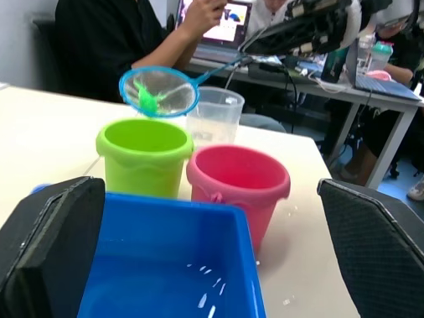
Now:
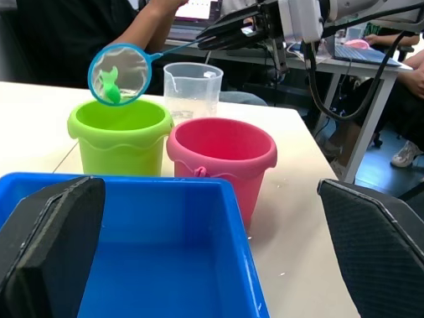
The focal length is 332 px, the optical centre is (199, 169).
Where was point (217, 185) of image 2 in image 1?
[231, 212]
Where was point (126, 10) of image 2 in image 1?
[156, 29]
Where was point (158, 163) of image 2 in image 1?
[177, 185]
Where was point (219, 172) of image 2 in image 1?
[234, 199]
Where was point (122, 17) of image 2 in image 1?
[151, 35]
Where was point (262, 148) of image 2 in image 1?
[276, 179]
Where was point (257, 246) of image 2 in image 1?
[265, 272]
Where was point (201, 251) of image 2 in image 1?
[211, 273]
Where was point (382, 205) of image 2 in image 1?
on the gripper
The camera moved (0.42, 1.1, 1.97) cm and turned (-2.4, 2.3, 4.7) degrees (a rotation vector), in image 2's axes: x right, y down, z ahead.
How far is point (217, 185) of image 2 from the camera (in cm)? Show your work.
Same point in image 1: (231, 212)
Lens distortion: small
Without the rotation = (231, 212) rotated by (2.4, -2.3, -4.7) degrees = (220, 196)
Shift in y = 196 - 185 = 11 px
Pixels from centre = 196 - 169 = 27 px
Depth = (focal length × move down - pixels from centre × move ahead) / shift = (332 × 1.1 - 27 × 1.97) / 11 = (365.2 - 53.19) / 11 = 312.01 / 11 = 28.4 cm
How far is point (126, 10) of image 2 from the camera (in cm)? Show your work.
Same point in image 1: (156, 29)
Lens distortion: small
Without the rotation = (156, 29) rotated by (2.4, -2.3, -4.7) degrees = (129, 16)
Shift in y = 16 - 10 = 6 px, too small to triangulate
Depth by eye ≈ 106.2 cm
